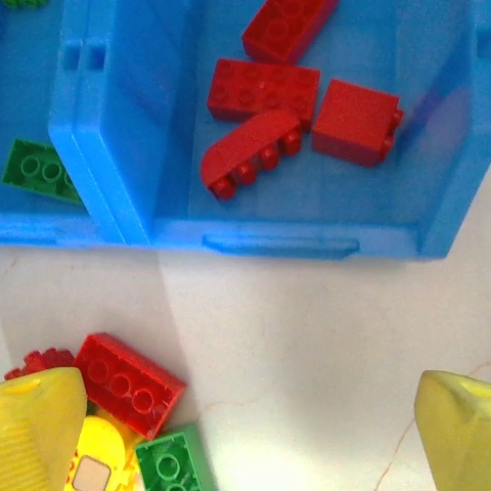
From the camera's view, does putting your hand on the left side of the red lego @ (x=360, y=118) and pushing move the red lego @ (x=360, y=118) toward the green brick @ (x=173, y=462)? no
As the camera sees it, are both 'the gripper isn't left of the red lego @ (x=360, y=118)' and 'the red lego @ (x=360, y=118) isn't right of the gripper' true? no
